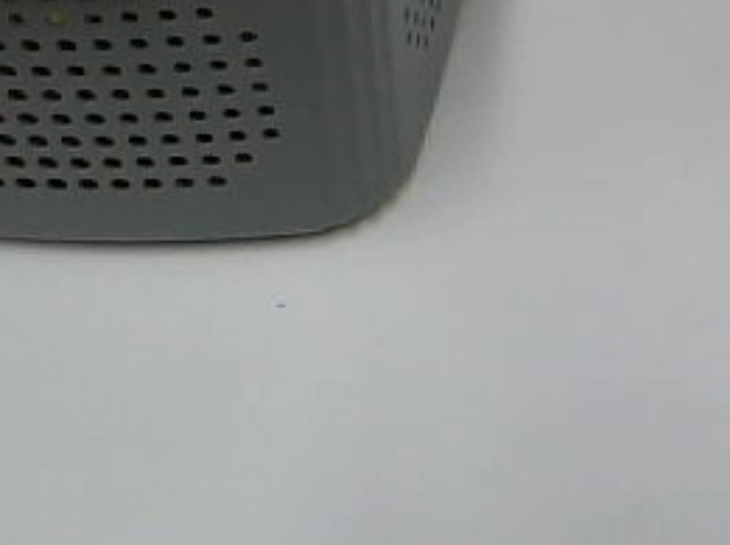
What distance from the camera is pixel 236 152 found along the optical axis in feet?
1.286

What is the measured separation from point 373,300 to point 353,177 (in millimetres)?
37

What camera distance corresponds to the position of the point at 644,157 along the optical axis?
0.436 metres

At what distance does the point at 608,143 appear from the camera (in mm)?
442

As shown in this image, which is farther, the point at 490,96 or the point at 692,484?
the point at 490,96

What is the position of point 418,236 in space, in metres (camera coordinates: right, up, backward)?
(0.016, 0.011, -0.426)

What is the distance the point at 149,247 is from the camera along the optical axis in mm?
434

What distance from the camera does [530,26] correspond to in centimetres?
48.1

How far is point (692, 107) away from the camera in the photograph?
448mm

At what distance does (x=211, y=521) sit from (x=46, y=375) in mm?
72

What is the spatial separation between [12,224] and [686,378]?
8.16 inches

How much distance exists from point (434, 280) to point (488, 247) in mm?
20

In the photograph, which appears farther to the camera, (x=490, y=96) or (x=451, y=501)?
(x=490, y=96)

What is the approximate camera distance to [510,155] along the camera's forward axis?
44.3 cm

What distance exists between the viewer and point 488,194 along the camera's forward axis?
434mm

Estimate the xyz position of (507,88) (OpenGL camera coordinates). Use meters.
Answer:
(0.048, 0.062, -0.462)

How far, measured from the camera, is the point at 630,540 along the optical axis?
357 millimetres

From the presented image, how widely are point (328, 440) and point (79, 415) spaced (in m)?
0.071

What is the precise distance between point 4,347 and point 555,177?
0.174 metres

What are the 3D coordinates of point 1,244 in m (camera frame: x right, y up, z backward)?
(-0.113, 0.009, -0.443)
